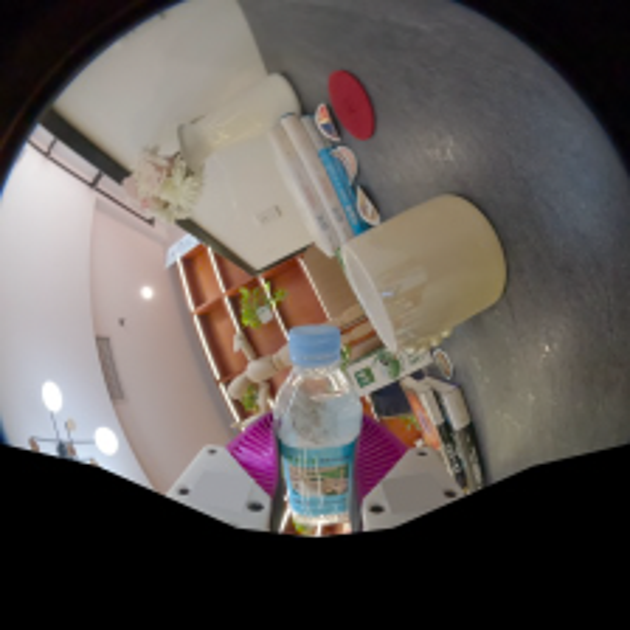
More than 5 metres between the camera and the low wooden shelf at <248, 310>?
Nope.
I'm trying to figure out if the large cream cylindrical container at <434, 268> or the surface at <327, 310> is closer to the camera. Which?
large cream cylindrical container at <434, 268>
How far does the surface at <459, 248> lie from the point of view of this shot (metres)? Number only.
0.114
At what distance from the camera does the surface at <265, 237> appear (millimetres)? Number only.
1037
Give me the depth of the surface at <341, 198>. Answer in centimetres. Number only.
32.9
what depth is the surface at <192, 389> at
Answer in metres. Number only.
2.070
